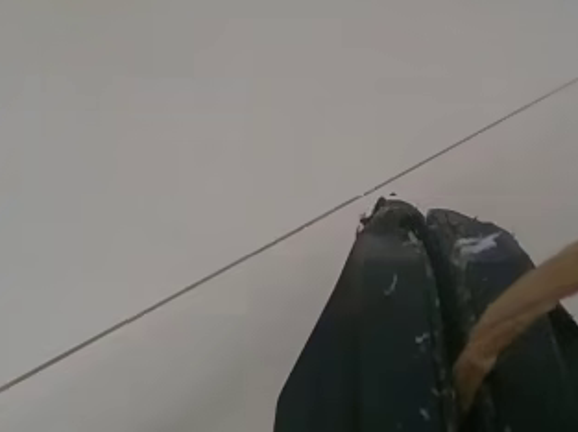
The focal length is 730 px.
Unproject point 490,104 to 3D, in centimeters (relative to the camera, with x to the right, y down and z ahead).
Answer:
(12.3, -6.9, 43.2)

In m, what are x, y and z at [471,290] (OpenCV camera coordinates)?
(0.018, 0.007, 0.070)

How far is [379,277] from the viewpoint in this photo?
0.243 feet

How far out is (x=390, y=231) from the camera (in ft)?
0.28

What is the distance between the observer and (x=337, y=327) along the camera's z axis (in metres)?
0.07

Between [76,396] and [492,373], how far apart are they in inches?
8.59

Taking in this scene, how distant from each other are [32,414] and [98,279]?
5.8 centimetres

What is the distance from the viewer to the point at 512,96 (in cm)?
44.4

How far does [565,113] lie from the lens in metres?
0.45

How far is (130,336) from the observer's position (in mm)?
274

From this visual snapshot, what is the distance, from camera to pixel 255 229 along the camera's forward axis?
322 mm

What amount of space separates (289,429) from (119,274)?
9.30 inches

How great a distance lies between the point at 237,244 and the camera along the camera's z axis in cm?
31.4

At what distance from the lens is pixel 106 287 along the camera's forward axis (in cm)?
28.7

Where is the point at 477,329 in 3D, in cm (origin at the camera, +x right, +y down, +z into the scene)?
(1.7, 1.0, 6.5)
